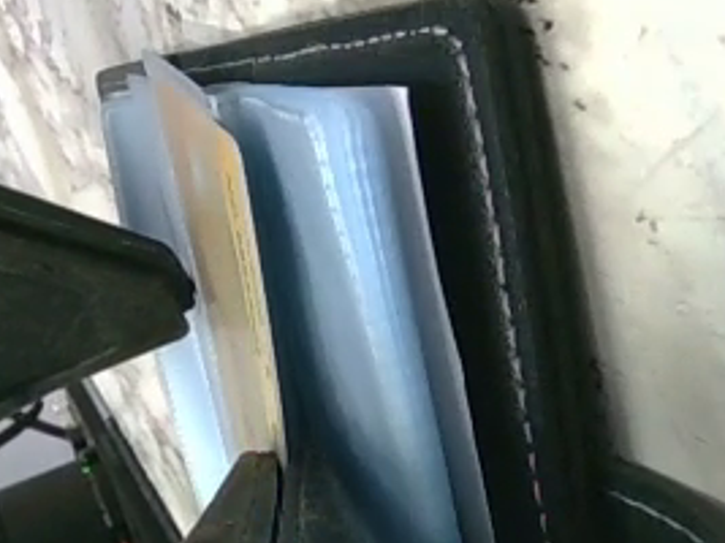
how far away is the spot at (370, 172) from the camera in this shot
4.1 in
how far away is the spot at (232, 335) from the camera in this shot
6.5 in
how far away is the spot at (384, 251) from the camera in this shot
4.1 in
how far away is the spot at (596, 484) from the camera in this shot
3.8 in
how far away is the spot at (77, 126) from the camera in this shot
11.8 in
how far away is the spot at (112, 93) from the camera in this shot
8.2 in
